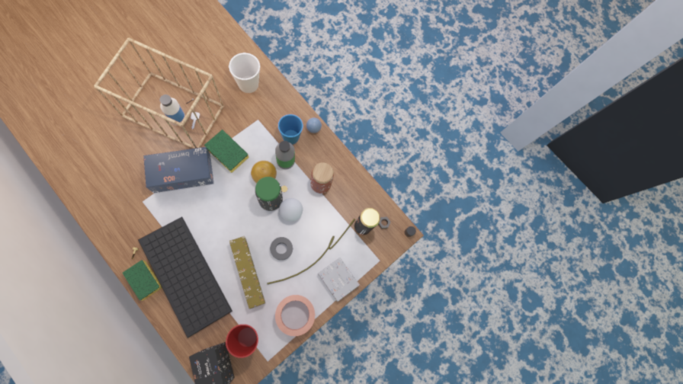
1. Quick one: depth of point <281, 308> (cm)? Number only.
108.1
2. Quick one: depth of the sponge at <226, 151> (cm)? Number only.
119.8
3. Quick one: depth of point <231, 155> (cm)? Number only.
119.6
4. Quick one: depth of the jar at <268, 193> (cm)? Number only.
108.0
